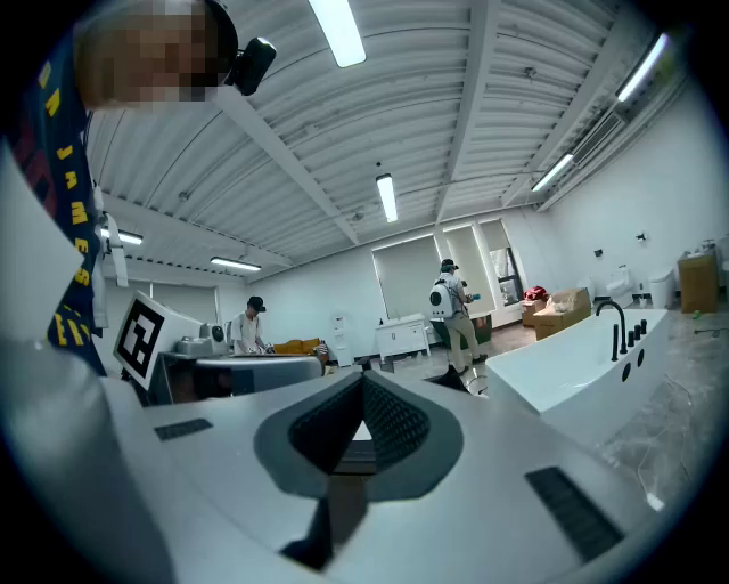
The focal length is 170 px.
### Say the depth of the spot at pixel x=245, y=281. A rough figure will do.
480 cm

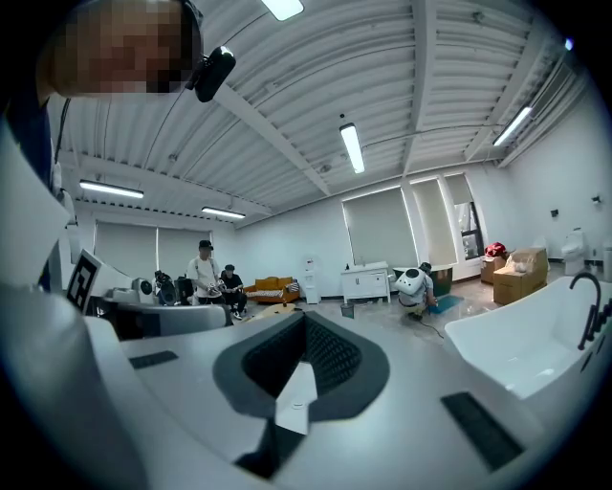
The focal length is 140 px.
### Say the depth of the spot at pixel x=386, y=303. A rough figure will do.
259 cm

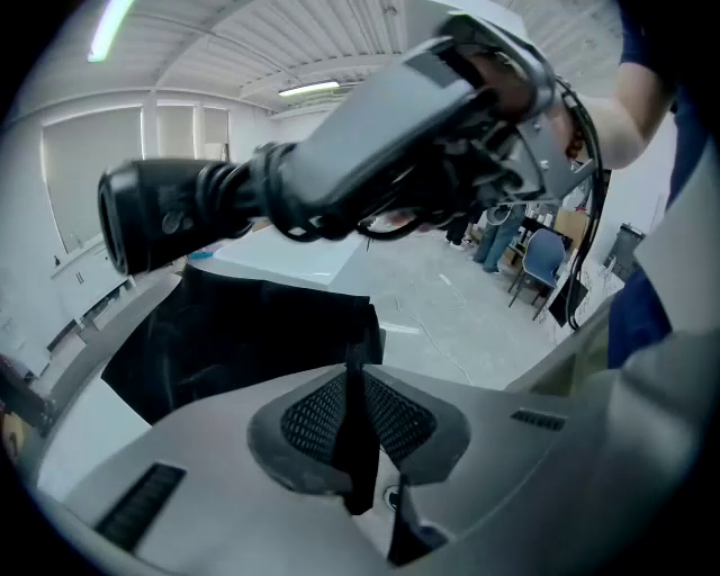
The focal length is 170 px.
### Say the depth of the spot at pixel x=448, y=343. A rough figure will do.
122 cm

